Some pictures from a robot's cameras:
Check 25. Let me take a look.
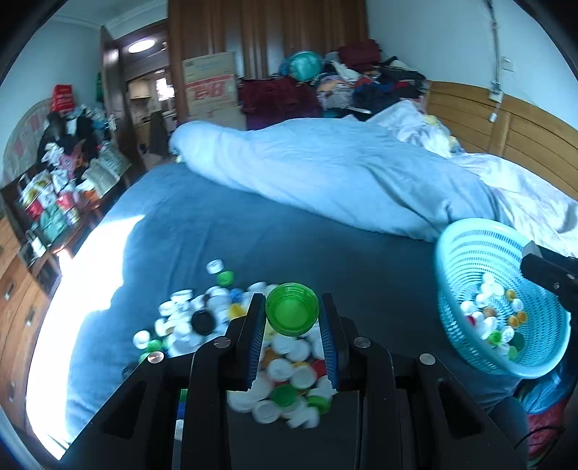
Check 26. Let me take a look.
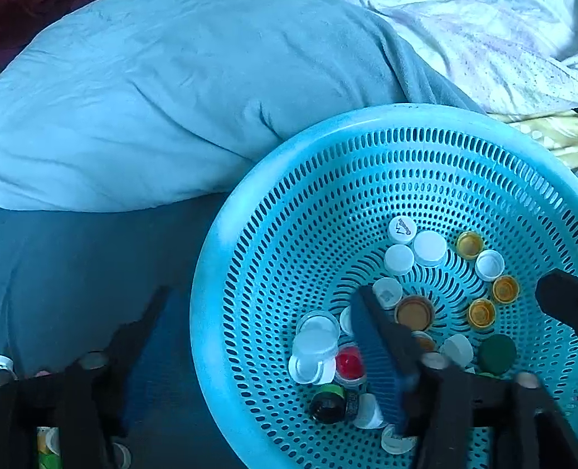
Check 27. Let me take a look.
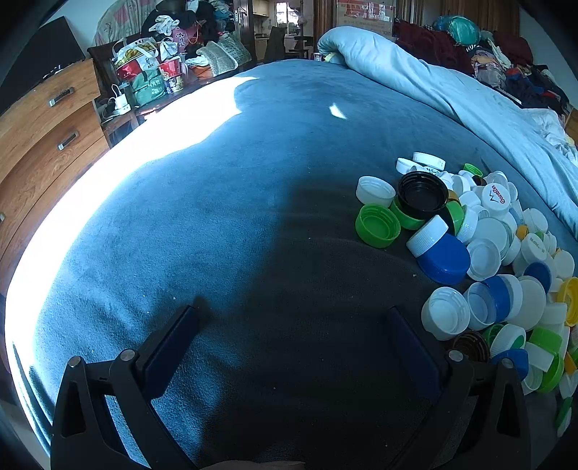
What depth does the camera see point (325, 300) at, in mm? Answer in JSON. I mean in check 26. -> {"result_mm": 336}
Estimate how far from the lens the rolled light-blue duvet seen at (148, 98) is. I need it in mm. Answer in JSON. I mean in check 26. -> {"result_mm": 476}
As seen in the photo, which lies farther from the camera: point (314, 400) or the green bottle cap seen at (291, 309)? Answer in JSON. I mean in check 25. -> {"result": "point (314, 400)"}
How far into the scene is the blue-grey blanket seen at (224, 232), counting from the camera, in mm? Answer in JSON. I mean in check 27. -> {"result_mm": 140}
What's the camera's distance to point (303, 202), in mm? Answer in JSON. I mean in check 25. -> {"result_mm": 619}
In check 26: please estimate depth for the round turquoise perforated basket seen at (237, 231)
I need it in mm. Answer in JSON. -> {"result_mm": 277}
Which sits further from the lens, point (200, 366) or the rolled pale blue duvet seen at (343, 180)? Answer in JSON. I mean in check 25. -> {"result": "rolled pale blue duvet seen at (343, 180)"}
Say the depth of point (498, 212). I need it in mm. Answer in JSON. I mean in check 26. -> {"result_mm": 318}
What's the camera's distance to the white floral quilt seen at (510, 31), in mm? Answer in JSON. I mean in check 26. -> {"result_mm": 397}
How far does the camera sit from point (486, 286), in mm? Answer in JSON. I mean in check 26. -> {"result_mm": 312}
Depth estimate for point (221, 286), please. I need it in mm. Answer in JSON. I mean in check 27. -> {"result_mm": 115}
